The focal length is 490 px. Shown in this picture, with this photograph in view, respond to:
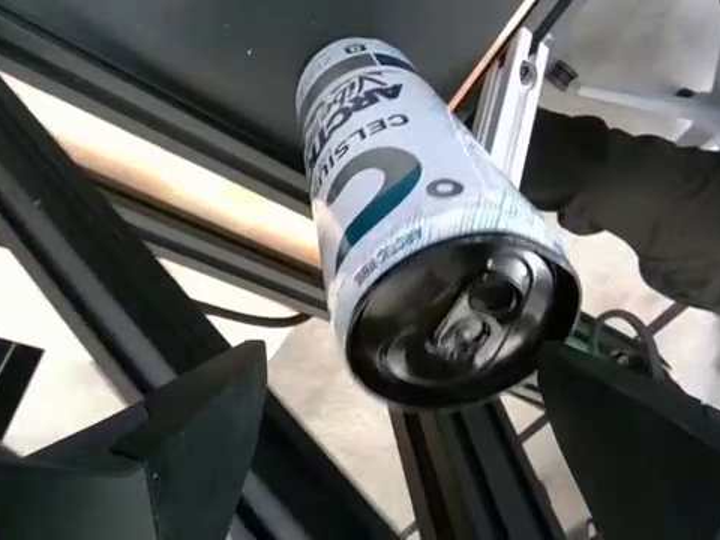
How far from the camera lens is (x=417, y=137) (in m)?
0.125

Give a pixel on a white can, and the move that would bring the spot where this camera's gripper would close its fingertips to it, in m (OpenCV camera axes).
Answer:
[420,255], offset (0.002, -0.023, -0.014)

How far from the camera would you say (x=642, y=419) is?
0.071 m

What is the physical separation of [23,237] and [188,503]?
84mm

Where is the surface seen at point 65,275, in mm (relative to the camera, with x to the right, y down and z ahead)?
(-68, 1, 111)

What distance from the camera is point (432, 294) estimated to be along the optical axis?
103mm

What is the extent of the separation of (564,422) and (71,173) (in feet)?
0.428

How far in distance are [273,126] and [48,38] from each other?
0.097 m

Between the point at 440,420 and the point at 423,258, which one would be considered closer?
the point at 423,258

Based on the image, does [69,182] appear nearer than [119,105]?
Yes

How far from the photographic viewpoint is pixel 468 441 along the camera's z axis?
137 mm

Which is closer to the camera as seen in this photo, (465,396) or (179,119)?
(465,396)

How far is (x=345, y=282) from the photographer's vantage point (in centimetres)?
10.3

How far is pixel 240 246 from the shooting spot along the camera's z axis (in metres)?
0.269

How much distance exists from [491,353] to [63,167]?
0.389 feet

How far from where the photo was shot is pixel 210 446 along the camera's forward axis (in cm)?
7.7

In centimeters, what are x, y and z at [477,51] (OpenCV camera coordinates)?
(5.6, -10.4, 23.1)

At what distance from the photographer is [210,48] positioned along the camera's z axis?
0.695ft
